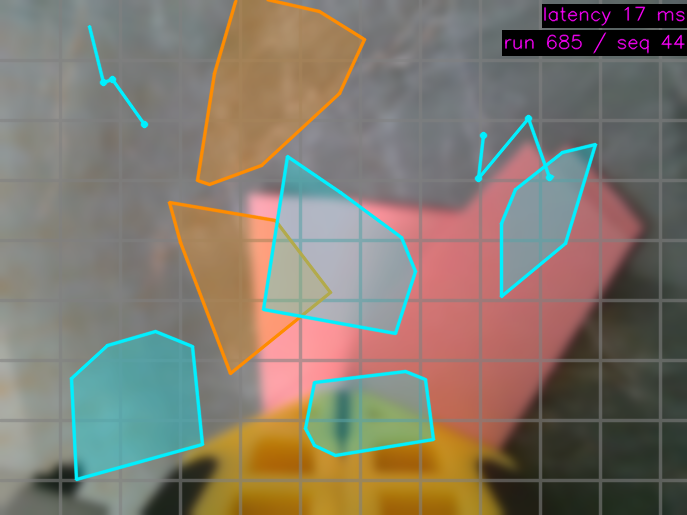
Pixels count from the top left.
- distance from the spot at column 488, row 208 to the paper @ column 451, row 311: 1.9 cm
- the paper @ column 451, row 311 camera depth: 7.2 cm
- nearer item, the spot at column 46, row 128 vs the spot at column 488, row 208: the spot at column 488, row 208
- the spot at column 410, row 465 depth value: 7.2 cm
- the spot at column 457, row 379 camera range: 7.3 cm
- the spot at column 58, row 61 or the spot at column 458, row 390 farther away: the spot at column 58, row 61
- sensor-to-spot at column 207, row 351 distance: 14.1 cm
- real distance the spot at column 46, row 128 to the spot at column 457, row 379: 25.4 cm
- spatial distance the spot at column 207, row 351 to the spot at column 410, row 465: 9.0 cm
